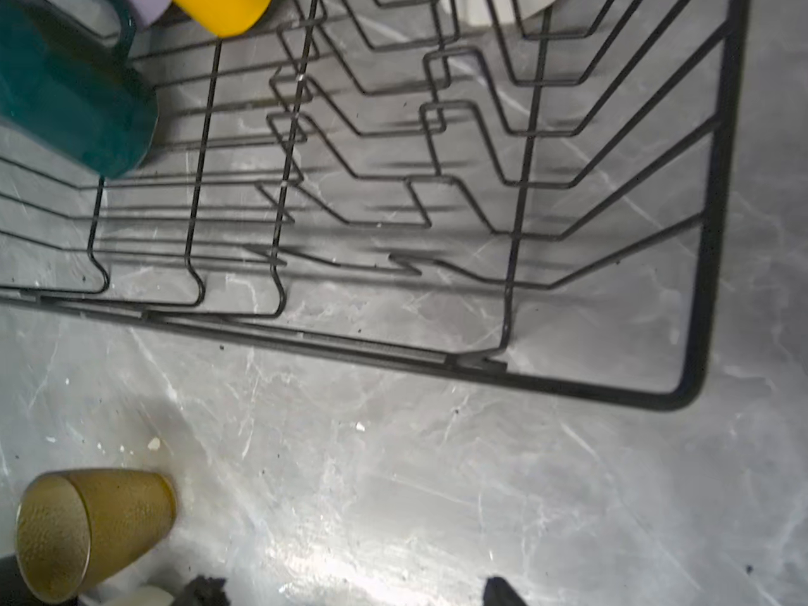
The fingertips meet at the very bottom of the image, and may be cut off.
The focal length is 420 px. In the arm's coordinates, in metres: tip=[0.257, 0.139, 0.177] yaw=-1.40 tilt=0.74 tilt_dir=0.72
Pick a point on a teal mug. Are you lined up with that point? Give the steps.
Teal mug: at (21, 59)
Going straight down, the gripper lands at: (463, 489)
Gap right in the image ≈ -0.226 m
Gap up in the image ≈ 0.237 m
Image right, in the arm's axes = (cos(yaw), sin(yaw)) = (cos(-1.40), sin(-1.40)) = (0.170, -0.985)
Image up, in the arm's axes = (-sin(yaw), cos(yaw)) = (0.985, 0.170)
Move = gap right × image right + gap up × image up = -0.226 × (0.170, -0.985) + 0.237 × (0.985, 0.170) = (0.195, 0.263) m
Goal = tip + move = (0.257, 0.139) + (0.195, 0.263) = (0.452, 0.402) m
Length of the move = √(0.195² + 0.263²) = 0.327 m
Lined up (within 0.02 m)? 0.327 ≥ 0.02, so no
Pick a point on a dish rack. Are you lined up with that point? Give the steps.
Dish rack: at (414, 190)
Going straight down, the gripper lands at: (463, 489)
Gap right in the image ≈ -0.021 m
Gap up in the image ≈ 0.170 m
Image right, in the arm's axes = (cos(yaw), sin(yaw)) = (cos(-1.40), sin(-1.40)) = (0.170, -0.985)
Image up, in the arm's axes = (-sin(yaw), cos(yaw)) = (0.985, 0.170)
Move = gap right × image right + gap up × image up = -0.021 × (0.170, -0.985) + 0.170 × (0.985, 0.170) = (0.164, 0.050) m
Goal = tip + move = (0.257, 0.139) + (0.164, 0.050) = (0.421, 0.189) m
Length of the move = √(0.164² + 0.050²) = 0.171 m
Lined up (within 0.02 m)? 0.171 ≥ 0.02, so no
